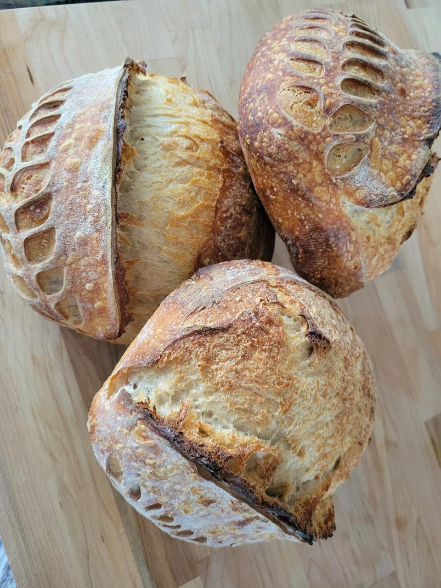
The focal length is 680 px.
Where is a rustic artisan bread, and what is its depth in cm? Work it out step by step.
Pixel: (236, 408)
Edge pixels: (159, 523), (319, 290)
Size in the image = √((319 − 159)² + (523 − 290)²) = 283 px
Physical size ≈ 20.0 cm
Depth = focal length × physical size / size in the image = 680 × 20.0 / 283 = 48.1 cm
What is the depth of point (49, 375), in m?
0.617
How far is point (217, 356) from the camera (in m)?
0.475
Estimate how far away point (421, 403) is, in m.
0.701
